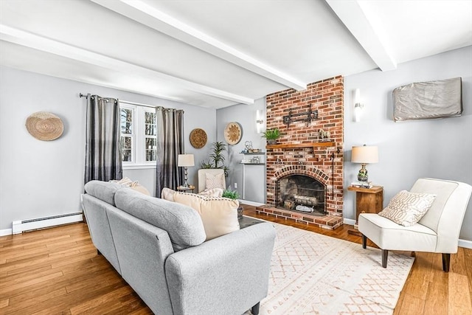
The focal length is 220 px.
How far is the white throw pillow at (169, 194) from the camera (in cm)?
176.8
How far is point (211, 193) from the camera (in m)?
2.10
